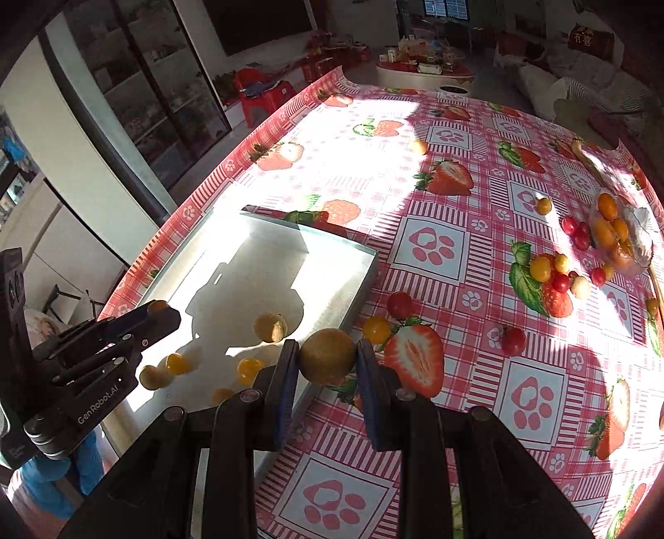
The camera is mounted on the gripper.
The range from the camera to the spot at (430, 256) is 22.7 centimeters.
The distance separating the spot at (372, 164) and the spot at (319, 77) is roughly 301.9 centimeters.
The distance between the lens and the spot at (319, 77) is 229.8 centimeters.
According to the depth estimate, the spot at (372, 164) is 31.8 centimeters from the camera.
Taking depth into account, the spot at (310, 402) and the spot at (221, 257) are 19.0 centimeters apart.
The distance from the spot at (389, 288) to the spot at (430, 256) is 5.3 centimeters.
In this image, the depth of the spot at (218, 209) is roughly 27.6 centimeters.
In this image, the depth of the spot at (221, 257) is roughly 27.8 centimeters.
